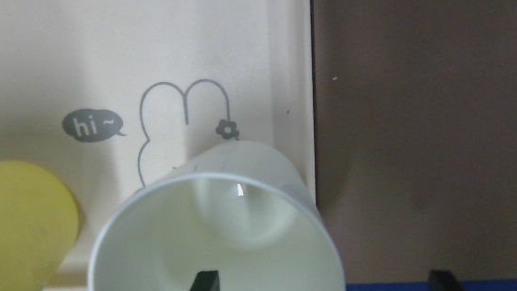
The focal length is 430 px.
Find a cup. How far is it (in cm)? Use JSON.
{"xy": [234, 214], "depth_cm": 21.4}
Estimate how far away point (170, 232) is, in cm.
18.8
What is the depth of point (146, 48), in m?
0.196
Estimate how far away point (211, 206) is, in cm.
21.3
